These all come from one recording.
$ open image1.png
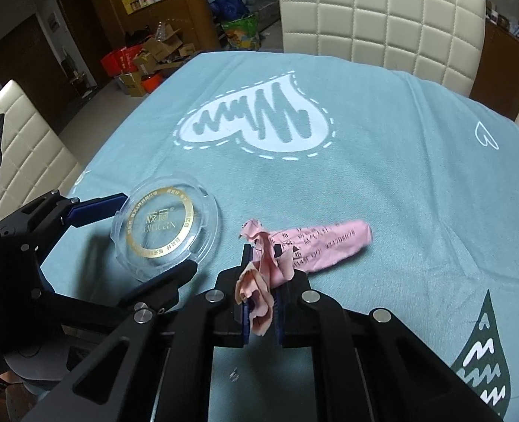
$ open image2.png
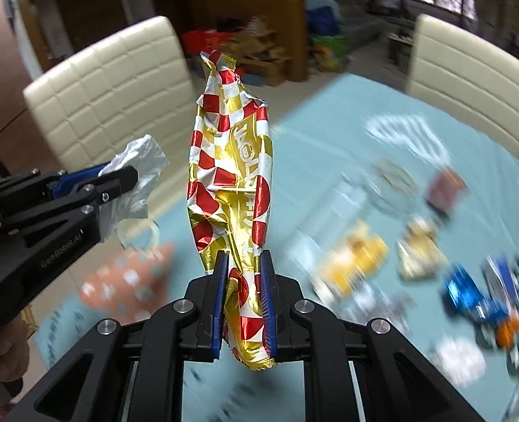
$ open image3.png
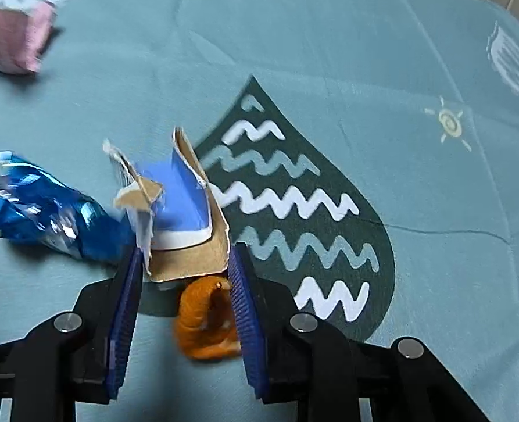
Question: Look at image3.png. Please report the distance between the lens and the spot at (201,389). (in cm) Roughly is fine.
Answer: 14 centimetres

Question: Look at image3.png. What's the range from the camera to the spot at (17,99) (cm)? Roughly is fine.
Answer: 19 centimetres

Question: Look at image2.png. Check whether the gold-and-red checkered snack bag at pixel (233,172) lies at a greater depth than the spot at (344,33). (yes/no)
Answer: no

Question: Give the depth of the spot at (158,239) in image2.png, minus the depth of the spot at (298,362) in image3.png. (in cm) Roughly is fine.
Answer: 20 centimetres

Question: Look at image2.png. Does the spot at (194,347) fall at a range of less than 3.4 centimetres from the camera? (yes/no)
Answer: no

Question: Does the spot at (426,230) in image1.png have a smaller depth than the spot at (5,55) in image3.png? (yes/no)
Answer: yes

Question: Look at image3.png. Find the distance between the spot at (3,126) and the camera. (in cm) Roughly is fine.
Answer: 18 centimetres

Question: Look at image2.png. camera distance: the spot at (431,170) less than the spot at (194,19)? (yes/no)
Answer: yes

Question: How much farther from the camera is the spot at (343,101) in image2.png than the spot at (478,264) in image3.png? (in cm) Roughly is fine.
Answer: 23 centimetres

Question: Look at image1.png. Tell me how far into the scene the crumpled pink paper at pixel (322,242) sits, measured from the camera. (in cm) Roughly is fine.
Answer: 13 centimetres

